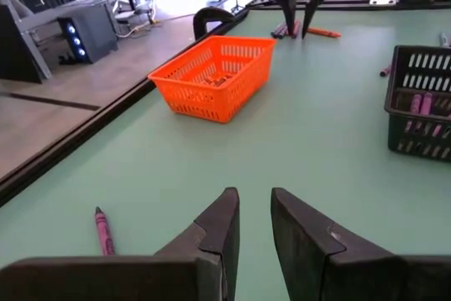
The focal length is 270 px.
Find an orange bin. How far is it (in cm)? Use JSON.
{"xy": [201, 93], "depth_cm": 33.0}
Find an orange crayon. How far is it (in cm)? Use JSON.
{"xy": [319, 32], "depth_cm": 56.2}
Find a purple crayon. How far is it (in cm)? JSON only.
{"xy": [104, 234], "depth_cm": 23.9}
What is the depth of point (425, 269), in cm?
3.5
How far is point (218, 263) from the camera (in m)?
0.06
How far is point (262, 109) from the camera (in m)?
0.38
